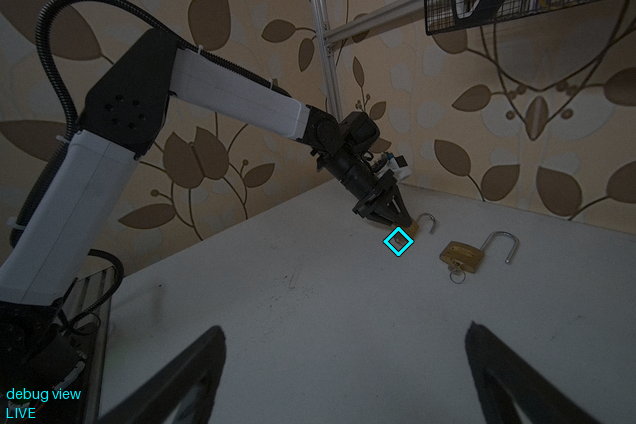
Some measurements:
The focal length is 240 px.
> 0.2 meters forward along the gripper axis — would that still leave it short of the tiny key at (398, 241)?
Yes.
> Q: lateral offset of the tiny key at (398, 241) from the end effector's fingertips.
Estimate: 0.107 meters right.
